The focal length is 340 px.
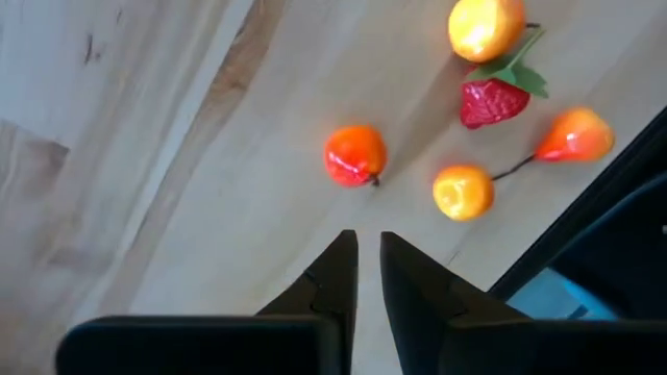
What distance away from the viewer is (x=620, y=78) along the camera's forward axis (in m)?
0.189

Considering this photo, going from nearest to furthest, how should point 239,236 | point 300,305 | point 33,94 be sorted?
point 300,305, point 33,94, point 239,236

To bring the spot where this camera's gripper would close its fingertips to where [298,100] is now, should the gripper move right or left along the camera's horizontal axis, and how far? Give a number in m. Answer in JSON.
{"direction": "left", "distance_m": 0.029}

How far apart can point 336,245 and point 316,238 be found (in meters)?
0.116

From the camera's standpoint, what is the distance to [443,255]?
0.744 ft

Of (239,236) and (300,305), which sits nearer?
(300,305)

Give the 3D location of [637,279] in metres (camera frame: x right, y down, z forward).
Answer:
(0.240, 0.071, 0.265)

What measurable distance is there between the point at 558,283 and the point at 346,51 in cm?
23.5

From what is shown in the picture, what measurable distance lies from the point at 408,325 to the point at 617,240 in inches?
9.98

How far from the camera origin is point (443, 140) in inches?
7.46

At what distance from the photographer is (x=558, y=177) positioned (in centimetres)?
21.2

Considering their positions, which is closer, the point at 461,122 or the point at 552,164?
the point at 461,122

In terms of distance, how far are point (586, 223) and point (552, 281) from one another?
0.052 meters

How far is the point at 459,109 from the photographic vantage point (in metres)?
0.183

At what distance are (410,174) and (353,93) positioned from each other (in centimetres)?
5.8

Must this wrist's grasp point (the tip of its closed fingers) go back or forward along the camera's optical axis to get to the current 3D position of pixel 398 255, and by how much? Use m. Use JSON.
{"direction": "back", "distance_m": 0.027}

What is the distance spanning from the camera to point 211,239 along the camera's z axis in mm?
195

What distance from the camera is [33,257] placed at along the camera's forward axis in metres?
0.184

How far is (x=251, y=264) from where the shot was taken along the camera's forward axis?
0.206 metres

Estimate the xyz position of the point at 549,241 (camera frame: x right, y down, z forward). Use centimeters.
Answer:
(15.0, 3.6, 23.5)

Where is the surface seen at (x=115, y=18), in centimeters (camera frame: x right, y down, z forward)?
(-9.4, -7.3, 14.2)

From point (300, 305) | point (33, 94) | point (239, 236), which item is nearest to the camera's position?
point (300, 305)

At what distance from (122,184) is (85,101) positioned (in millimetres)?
43

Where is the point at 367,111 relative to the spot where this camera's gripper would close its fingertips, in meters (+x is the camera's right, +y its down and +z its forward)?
(0.006, -0.060, 0.067)

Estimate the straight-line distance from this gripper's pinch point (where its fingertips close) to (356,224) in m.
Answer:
0.096

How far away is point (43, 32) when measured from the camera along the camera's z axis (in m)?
0.141

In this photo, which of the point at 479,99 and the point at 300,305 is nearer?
the point at 300,305
